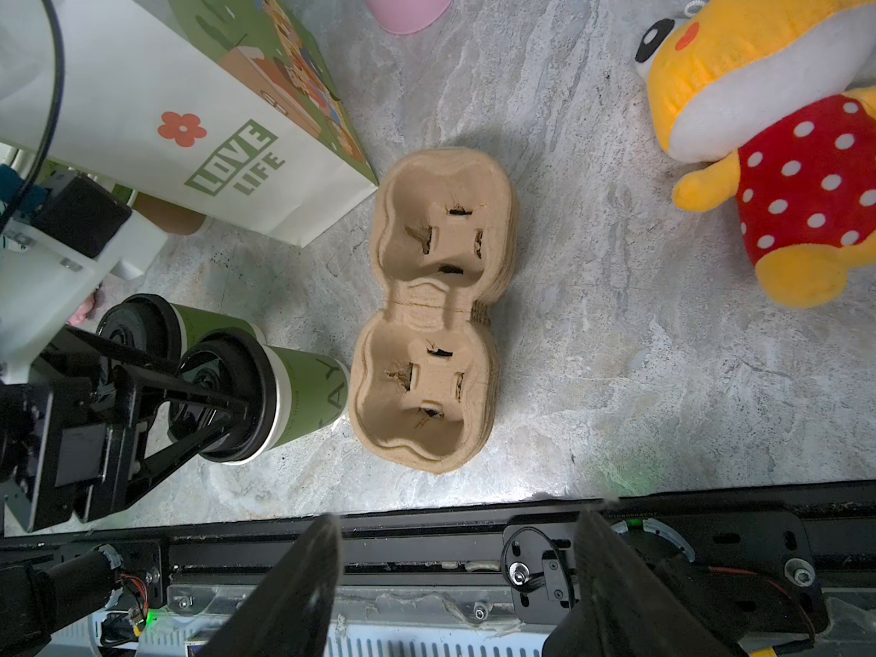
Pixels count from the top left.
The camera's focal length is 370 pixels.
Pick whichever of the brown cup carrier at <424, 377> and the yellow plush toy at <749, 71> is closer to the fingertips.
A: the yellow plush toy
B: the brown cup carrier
B: the brown cup carrier
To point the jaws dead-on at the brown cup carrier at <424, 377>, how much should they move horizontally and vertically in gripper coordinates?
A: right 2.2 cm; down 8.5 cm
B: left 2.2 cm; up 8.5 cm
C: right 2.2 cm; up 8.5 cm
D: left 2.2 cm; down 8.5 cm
D: left 2.2 cm; down 8.5 cm
